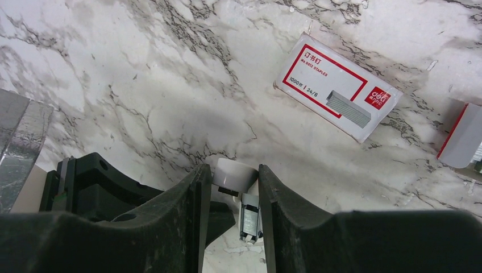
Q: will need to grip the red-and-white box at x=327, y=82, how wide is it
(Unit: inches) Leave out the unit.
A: 1.4
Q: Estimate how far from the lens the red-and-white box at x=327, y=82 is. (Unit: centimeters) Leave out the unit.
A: 14.9
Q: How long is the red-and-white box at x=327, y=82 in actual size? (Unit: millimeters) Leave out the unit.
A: 66
